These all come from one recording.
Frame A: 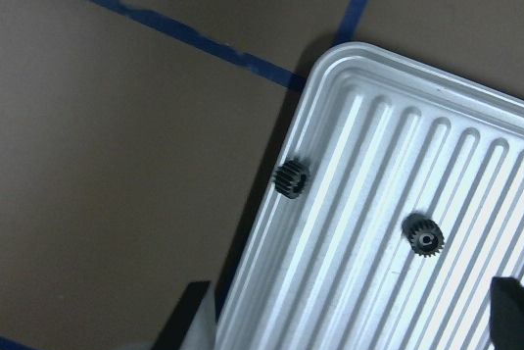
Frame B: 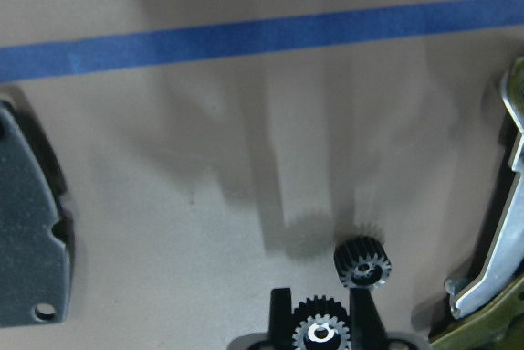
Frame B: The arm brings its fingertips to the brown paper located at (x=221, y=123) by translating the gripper 0.034 metres left, 0.072 metres up and 0.014 metres back.
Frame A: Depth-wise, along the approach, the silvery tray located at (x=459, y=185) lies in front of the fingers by 0.139 metres.
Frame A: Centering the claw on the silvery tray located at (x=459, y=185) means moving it 0.082 metres right and 0.003 metres up.
